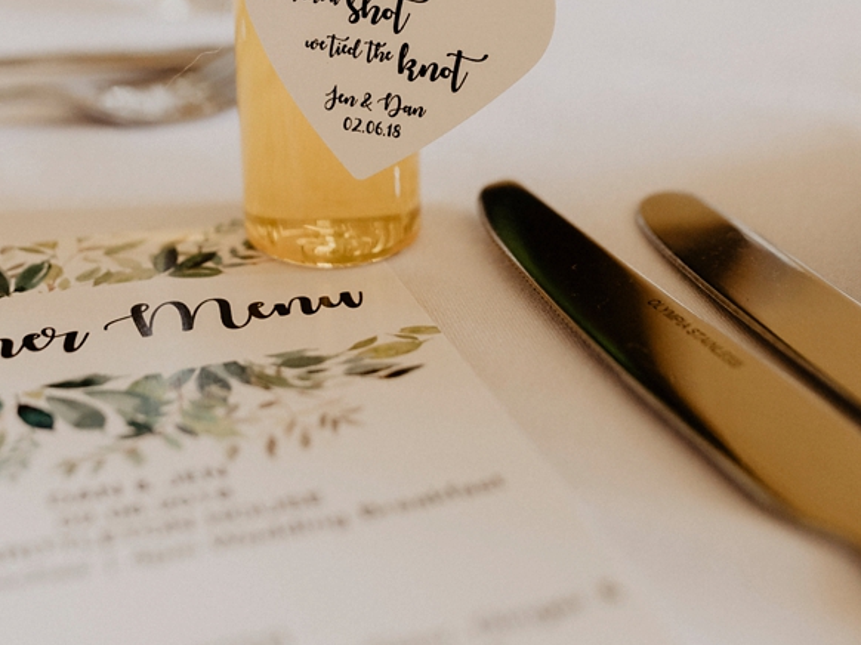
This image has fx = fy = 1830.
What distance is there between the small glass bottle at 271,119 and the spot at pixel 485,462? Reply in plain English. That's roughly 85 mm.
What distance is there between the heart-shaped paper tag at 395,31 and the spot at pixel 784,336? Reply in plain English. That's roughly 83 mm.
What distance is there between the spot at pixel 463,417 and the spot at pixel 641,468? Reply in plain English. That's roughly 27 mm.
Seen from the camera, which is farther off, the spot at pixel 463,417 or the small glass bottle at 271,119? Reply in plain English. That would be the small glass bottle at 271,119.
Could you figure out which of the spot at pixel 485,462 and the heart-shaped paper tag at 395,31 is farther away? Reply in plain English. The heart-shaped paper tag at 395,31 is the farther one.
